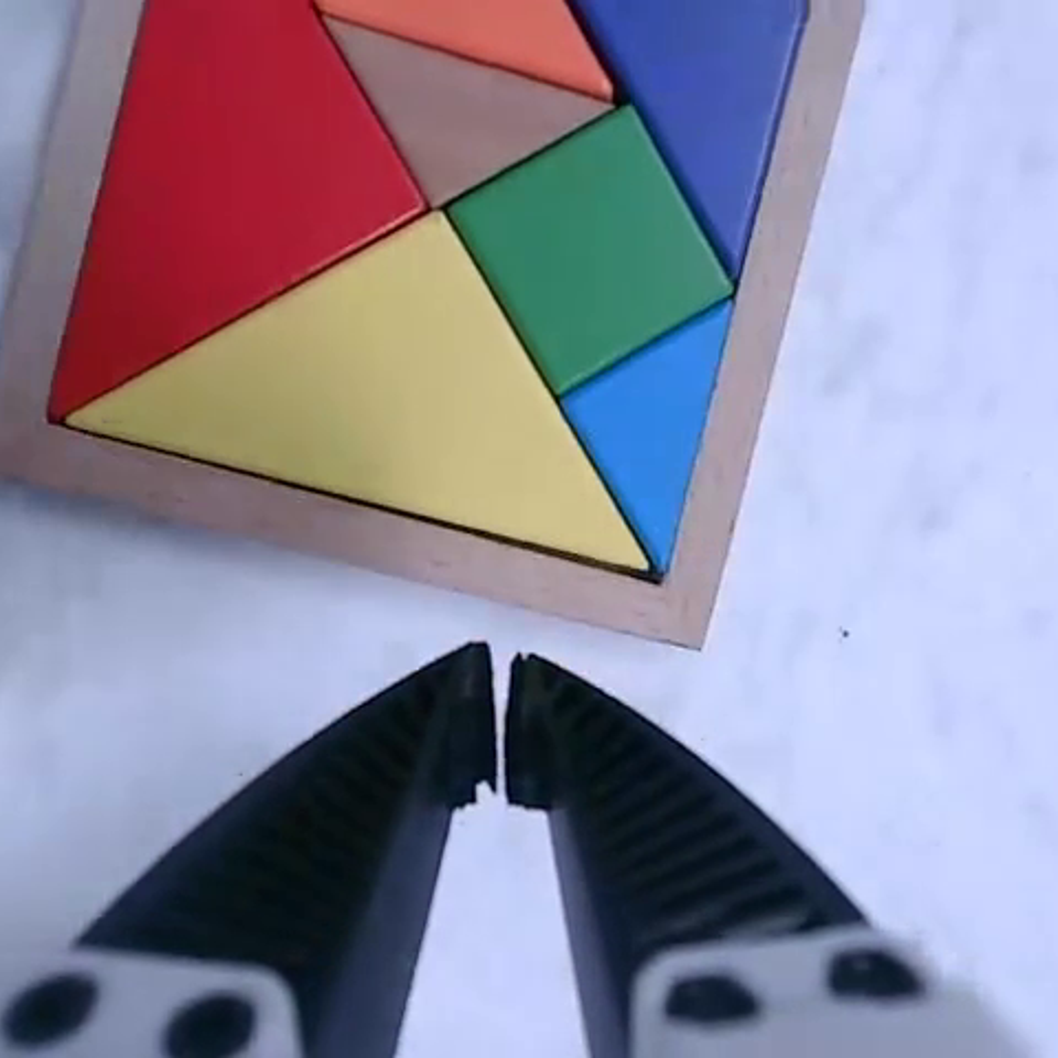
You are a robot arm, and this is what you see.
Prompt: How far should the jaws open to grab the green square at (585, 241)? Use a full sentence.
Response: To fit around the green square at (585, 241), the fingers should spread 3.6 centimeters.

Prompt: Next, the distance between the red triangle at (252, 170) and the brown triangle at (463, 120). Use a full sentence.
Response: The estimated distance from the brown triangle at (463, 120) to the red triangle at (252, 170) is 3.6 centimeters.

Prompt: From this vantage point, how far off is the red triangle at (252, 170)? Use a full sentence.
Response: The red triangle at (252, 170) has a depth from the camera of 16.7 centimeters.

Prompt: What distance separates the yellow triangle at (380, 384) from the green square at (585, 241)? Use a full sentence.
Response: The distance of the yellow triangle at (380, 384) from the green square at (585, 241) is about 4.3 centimeters.

